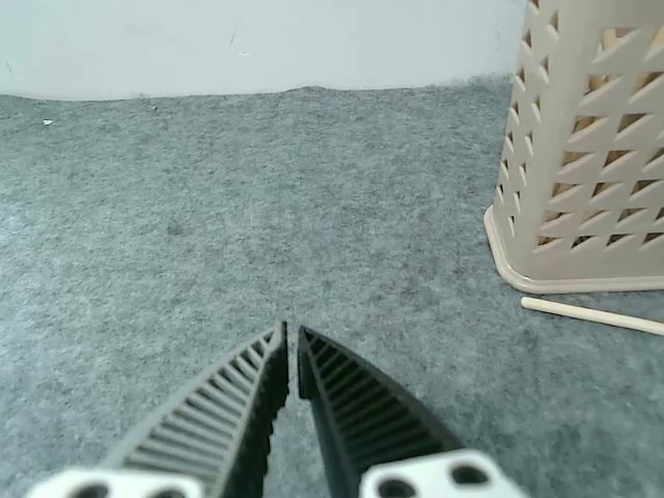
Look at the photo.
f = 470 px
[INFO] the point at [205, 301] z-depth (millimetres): 257
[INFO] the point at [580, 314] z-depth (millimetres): 216
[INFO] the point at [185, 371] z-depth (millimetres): 227
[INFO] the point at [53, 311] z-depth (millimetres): 264
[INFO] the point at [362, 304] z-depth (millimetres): 243
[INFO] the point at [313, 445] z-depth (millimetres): 193
